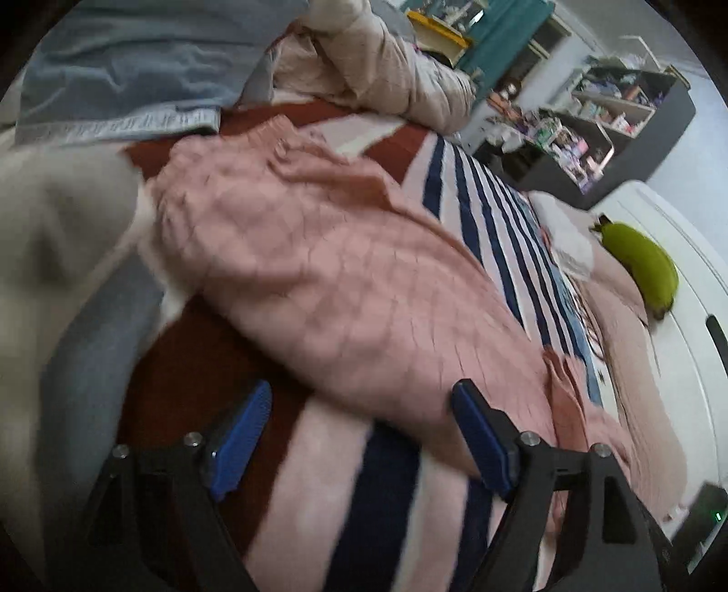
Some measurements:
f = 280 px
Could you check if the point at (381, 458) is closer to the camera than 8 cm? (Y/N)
N
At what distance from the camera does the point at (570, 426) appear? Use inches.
That's 6.2 in.
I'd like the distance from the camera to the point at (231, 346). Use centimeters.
The depth is 11.2 cm.
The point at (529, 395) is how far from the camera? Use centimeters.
Somewhere near 15.8 cm.
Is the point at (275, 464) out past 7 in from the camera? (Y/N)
N
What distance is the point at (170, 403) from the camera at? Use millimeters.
84 mm.
